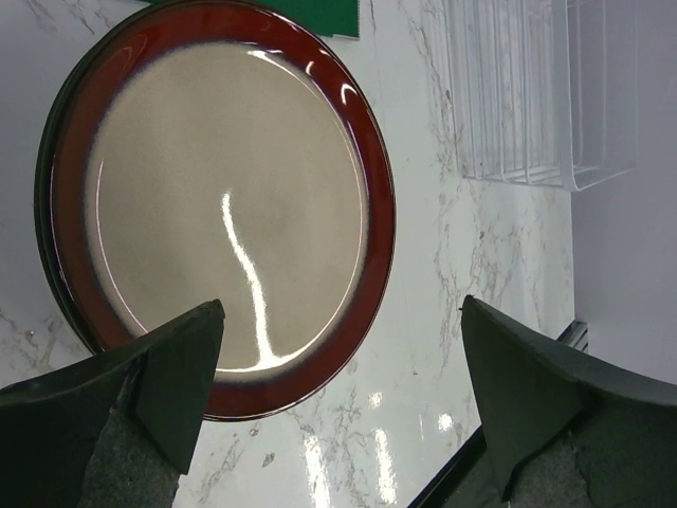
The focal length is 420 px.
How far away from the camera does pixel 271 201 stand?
0.752 ft

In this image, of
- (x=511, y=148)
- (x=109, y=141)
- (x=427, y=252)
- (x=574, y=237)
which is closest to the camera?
(x=109, y=141)

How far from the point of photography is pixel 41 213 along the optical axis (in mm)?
140

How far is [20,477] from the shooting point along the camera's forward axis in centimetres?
6.0

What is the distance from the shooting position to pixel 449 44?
1.382ft

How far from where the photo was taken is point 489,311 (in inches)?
4.83

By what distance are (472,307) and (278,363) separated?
130 millimetres

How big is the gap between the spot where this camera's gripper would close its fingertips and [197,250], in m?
0.09

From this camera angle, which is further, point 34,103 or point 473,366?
point 34,103

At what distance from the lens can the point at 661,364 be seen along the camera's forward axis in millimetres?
758

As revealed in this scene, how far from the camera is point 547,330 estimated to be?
26.24 inches

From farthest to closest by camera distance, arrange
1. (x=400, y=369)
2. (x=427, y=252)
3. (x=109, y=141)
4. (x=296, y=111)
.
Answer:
(x=427, y=252)
(x=400, y=369)
(x=296, y=111)
(x=109, y=141)

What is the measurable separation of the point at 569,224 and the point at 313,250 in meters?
0.64

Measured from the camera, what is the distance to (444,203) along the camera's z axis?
42.4cm

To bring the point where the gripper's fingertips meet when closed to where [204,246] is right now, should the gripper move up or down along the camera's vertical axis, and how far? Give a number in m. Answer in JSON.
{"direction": "up", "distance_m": 0.023}

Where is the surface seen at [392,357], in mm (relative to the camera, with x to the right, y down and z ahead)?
(43, 90, 370)

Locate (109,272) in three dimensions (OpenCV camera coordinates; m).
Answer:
(-0.094, 0.007, 0.165)

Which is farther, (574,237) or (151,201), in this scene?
(574,237)

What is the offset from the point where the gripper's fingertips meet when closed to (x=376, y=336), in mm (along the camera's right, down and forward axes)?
(28, 49, 203)

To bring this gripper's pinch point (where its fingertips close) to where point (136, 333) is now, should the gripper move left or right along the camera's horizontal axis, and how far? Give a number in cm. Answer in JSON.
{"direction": "left", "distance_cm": 8.5}

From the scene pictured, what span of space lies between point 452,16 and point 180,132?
0.36 metres

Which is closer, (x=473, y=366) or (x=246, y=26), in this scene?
(x=473, y=366)

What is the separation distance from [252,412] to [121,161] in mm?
129

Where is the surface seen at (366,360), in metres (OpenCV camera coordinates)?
(0.018, 0.087, 0.344)

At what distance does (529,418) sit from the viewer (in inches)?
3.67

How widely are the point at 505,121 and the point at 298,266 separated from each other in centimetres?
40.3

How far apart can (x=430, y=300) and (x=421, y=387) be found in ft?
0.28
